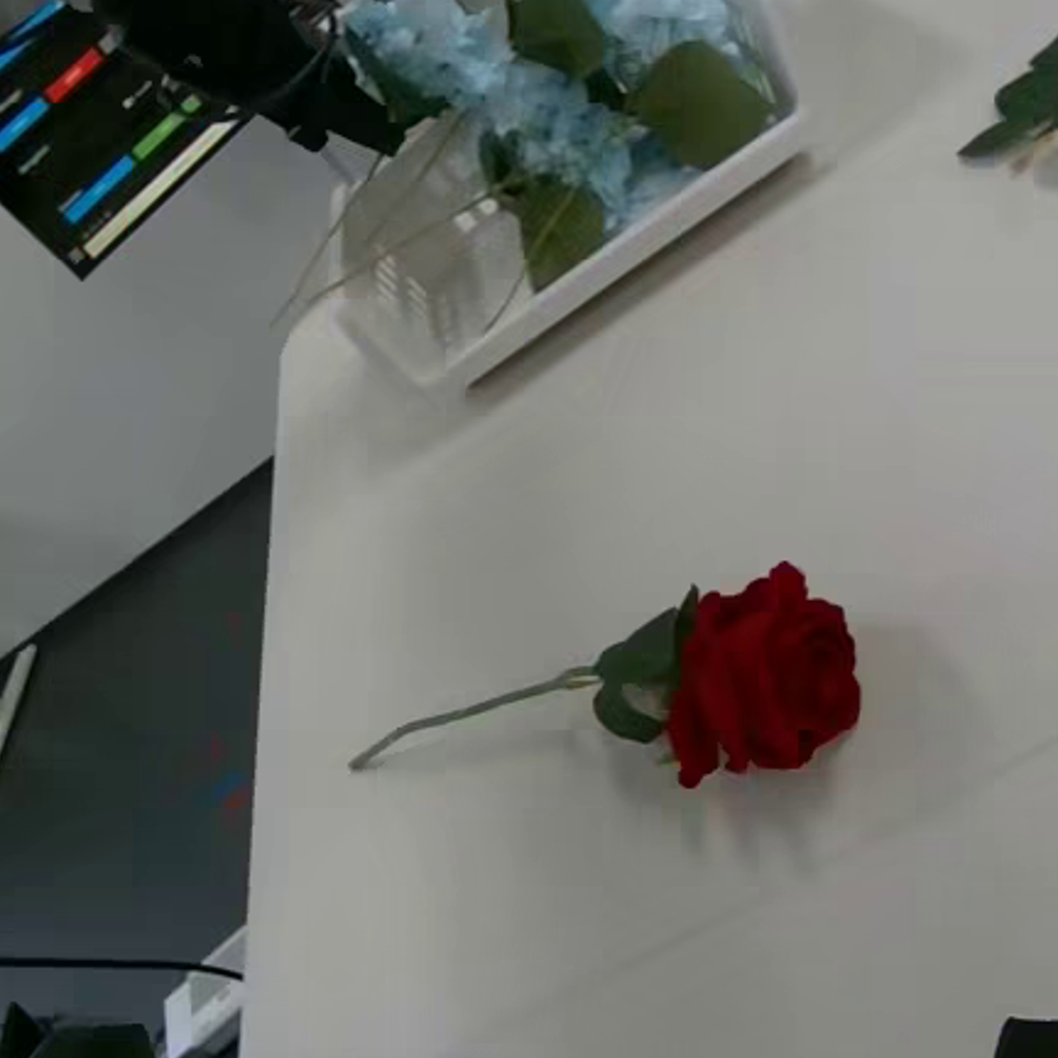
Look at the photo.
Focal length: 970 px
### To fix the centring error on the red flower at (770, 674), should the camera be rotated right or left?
right

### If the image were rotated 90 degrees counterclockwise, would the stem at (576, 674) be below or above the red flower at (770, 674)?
below

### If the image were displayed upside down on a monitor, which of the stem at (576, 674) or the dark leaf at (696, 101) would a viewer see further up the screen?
the stem

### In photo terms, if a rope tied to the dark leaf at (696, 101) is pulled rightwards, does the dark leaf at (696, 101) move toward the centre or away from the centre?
away from the centre

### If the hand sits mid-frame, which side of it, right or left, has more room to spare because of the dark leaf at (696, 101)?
left

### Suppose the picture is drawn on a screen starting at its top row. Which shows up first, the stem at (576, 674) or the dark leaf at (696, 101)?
the dark leaf

